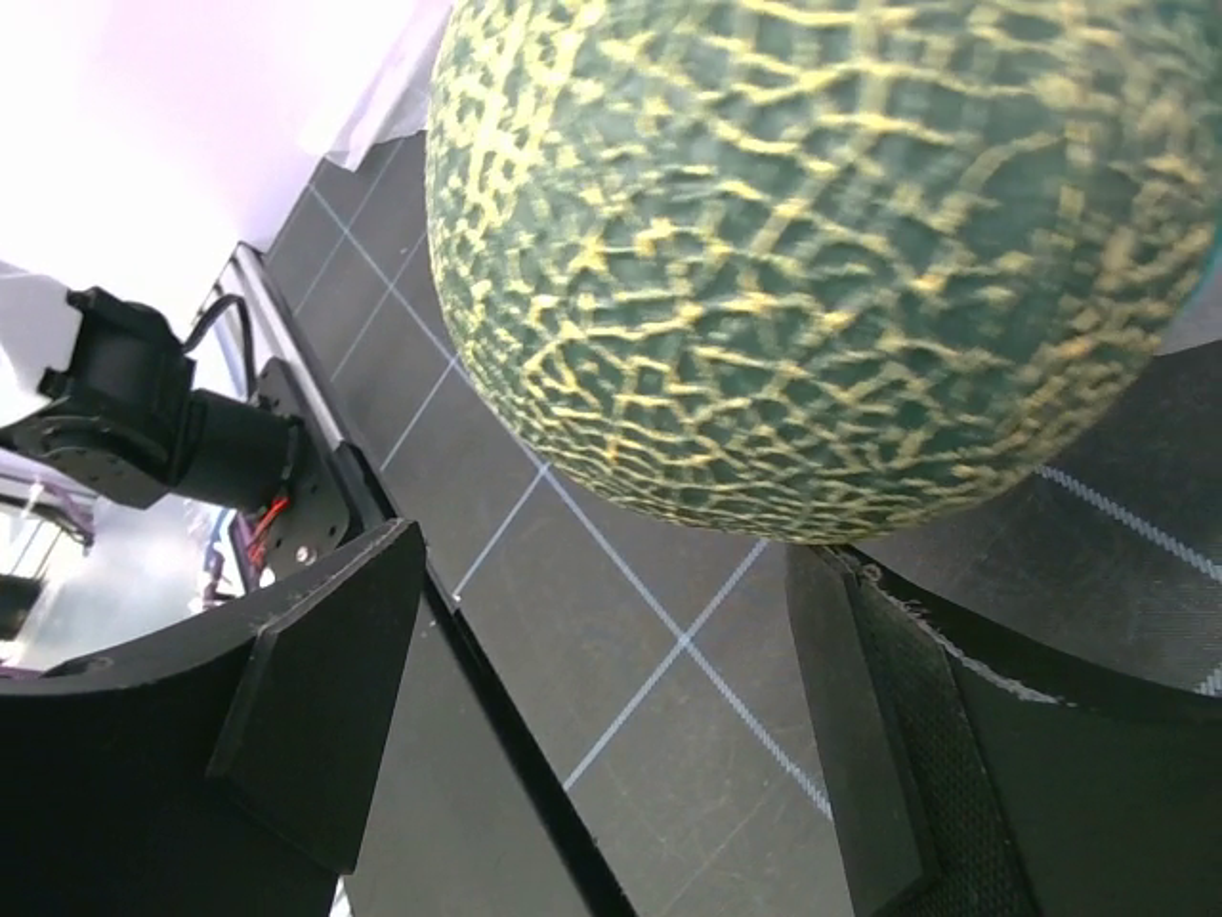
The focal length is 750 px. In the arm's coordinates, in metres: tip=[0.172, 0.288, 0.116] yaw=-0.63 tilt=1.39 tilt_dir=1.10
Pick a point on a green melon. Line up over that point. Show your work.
Green melon: pixel (795, 268)
Where the gripper would land: (823, 637)
Gap right in the image ≈ 0.071 m, ignoring height (the point only appears left of the landing spot because of the viewpoint)
Gap up in the image ≈ -0.002 m
Image right, in the arm's axes = (cos(yaw), sin(yaw)) = (cos(-0.63), sin(-0.63)) = (0.808, -0.589)
Image up, in the arm's axes = (-sin(yaw), cos(yaw)) = (0.589, 0.808)
Move = gap right * image right + gap up * image up = 0.071 * (0.808, -0.589) + (-0.002) * (0.589, 0.808) = (0.056, -0.043) m
Goal = tip + move = (0.172, 0.288) + (0.056, -0.043) = (0.228, 0.245) m
Distance to move = sqrt(0.056^2 + (-0.043)^2) = 0.071 m
Lined up already (within 0.02 m)? 0.071 >= 0.02, so no
